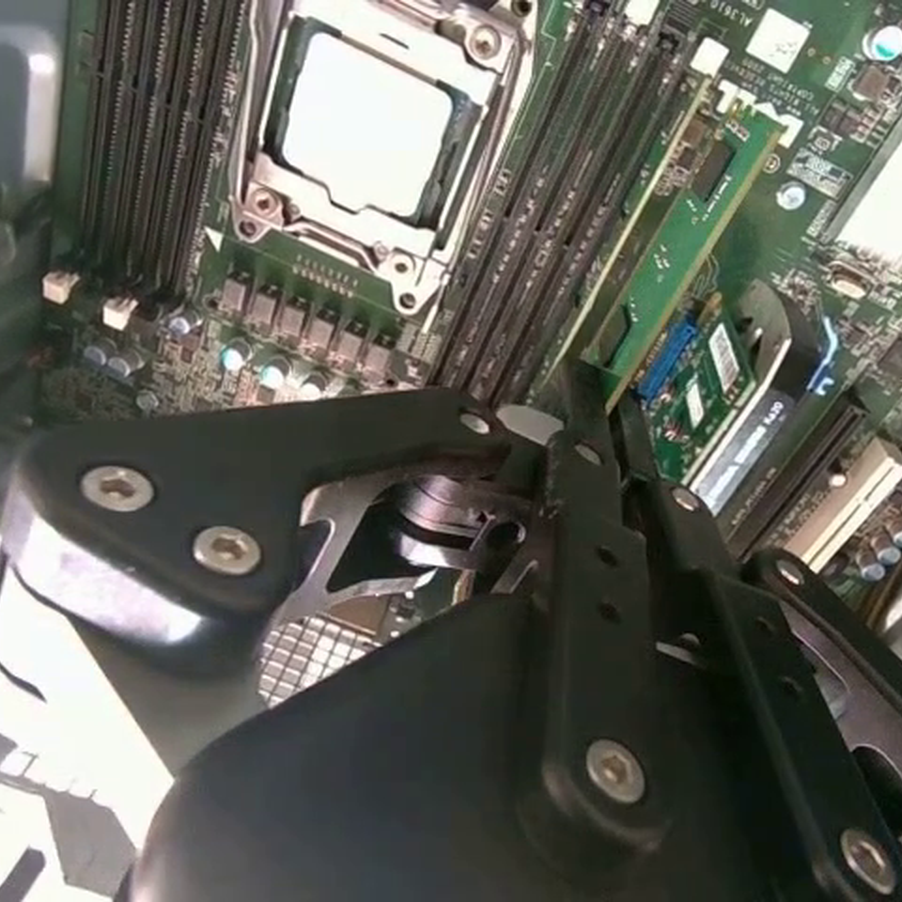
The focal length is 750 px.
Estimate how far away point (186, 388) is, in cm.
27.6
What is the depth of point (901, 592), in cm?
28.1
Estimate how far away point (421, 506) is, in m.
0.114
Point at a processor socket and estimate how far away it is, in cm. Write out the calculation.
Location: (393, 94)
Endpoints: (266, 79), (494, 174)
Apparent span = √((494 − 266)² + (174 − 79)²) = 247 px
Real span ≈ 7.0 cm
Depth = focal length × real span ÷ apparent span = 750 × 7.0 ÷ 247 = 21.3 cm
